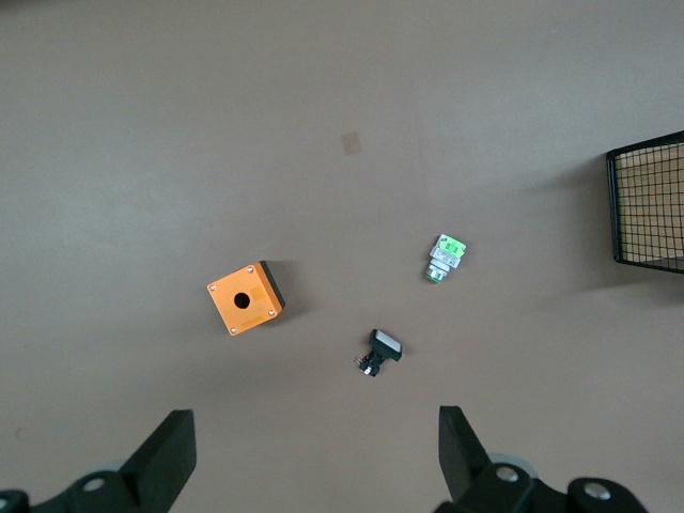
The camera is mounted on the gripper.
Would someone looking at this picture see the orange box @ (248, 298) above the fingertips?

Yes.

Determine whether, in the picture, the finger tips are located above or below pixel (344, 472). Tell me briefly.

The finger tips appear above pixel (344, 472) in the picture.

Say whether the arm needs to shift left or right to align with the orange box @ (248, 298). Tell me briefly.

Horizontally, the orange box @ (248, 298) is offset from the gripper to the left.

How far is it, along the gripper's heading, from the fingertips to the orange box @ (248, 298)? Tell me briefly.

The gripper's remaining advance to be level with the orange box @ (248, 298) is 0.393 m.

